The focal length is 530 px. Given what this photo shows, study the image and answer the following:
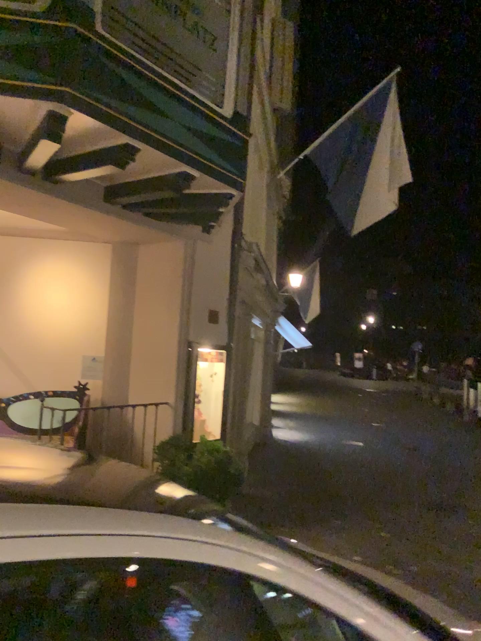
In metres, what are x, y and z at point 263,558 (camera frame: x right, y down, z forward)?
(0.05, 0.49, 1.06)

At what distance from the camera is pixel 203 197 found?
4344mm

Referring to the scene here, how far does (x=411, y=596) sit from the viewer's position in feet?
6.31

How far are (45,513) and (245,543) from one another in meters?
0.41

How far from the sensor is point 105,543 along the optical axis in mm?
903

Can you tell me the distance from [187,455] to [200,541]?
11.7 feet

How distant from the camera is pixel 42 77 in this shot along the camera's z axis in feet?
9.64

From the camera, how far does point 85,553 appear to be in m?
0.88

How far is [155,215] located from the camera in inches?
183

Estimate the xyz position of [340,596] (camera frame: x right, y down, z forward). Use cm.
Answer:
(21, 57, 108)

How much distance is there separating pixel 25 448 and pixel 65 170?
2.74 metres

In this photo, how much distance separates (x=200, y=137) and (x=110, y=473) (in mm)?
3172

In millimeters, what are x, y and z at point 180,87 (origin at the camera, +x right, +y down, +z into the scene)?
(-410, -1568, 3697)

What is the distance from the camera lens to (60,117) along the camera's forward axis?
3.06 metres

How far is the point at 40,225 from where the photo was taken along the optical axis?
15.9ft

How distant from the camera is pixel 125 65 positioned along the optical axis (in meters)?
3.27

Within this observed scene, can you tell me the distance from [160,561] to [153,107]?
3130mm
